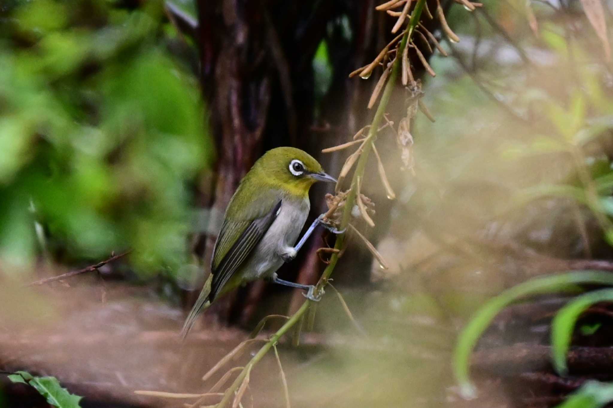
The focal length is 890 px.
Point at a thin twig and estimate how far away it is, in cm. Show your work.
Location: (79, 271)
Edge pixels: (26, 285), (130, 251)
Size in pixels = √((130 − 26)² + (285 − 251)²) = 109 px
True size ≈ 6.0 cm
Depth = focal length × true size ÷ size in pixels = 890 × 6.0 ÷ 109 = 49.0 cm
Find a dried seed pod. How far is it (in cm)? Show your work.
Location: (384, 175)
Edge pixels: (373, 143), (392, 199)
Size in pixels = √((392 − 373)² + (199 − 143)²) = 59 px
True size ≈ 2.5 cm
Depth = focal length × true size ÷ size in pixels = 890 × 2.5 ÷ 59 = 37.7 cm
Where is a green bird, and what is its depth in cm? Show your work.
Location: (262, 224)
Edge pixels: (183, 336), (306, 153)
Size in pixels = √((306 − 183)² + (336 − 153)²) = 220 px
True size ≈ 12.2 cm
Depth = focal length × true size ÷ size in pixels = 890 × 12.2 ÷ 220 = 49.4 cm
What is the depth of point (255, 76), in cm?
47.9
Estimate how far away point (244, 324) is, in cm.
54.0
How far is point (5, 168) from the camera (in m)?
0.66
